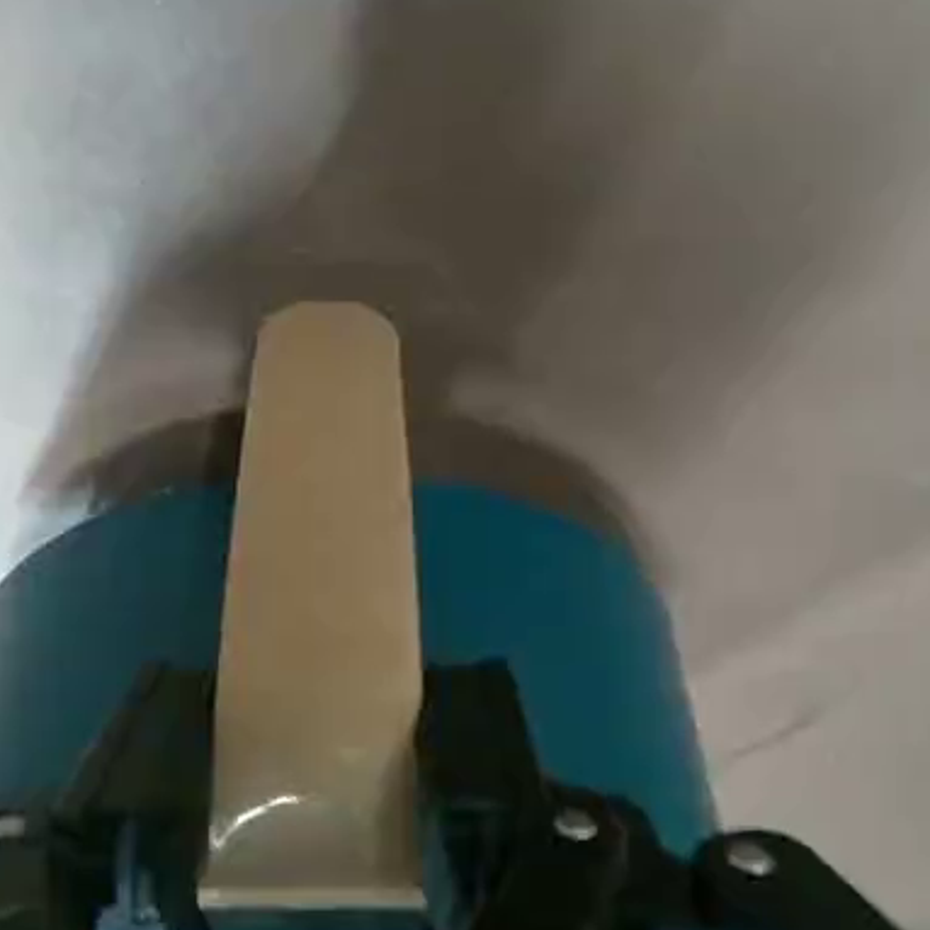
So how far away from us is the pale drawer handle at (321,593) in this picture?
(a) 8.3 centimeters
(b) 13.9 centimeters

(b) 13.9 centimeters

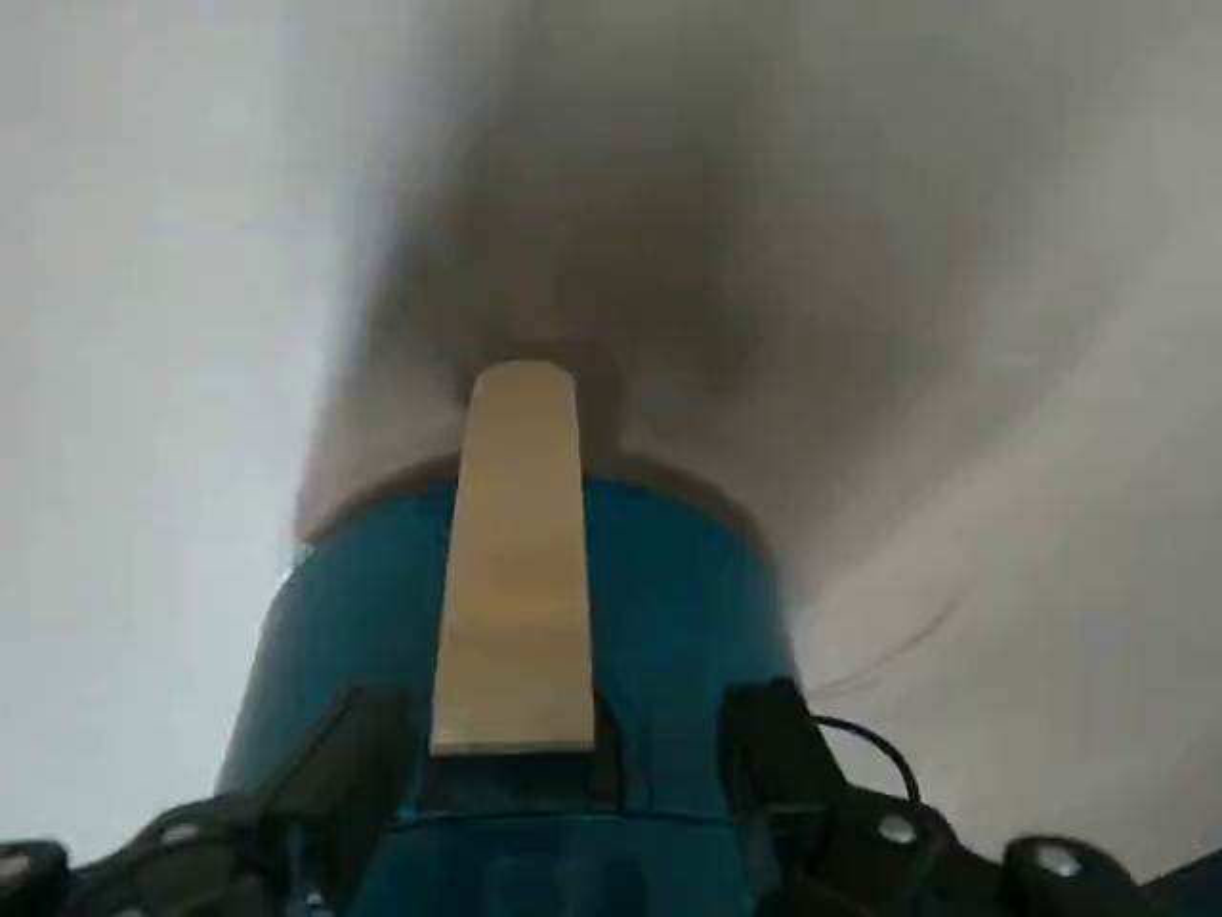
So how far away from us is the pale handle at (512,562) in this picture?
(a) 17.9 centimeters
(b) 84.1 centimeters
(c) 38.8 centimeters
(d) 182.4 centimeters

(a) 17.9 centimeters

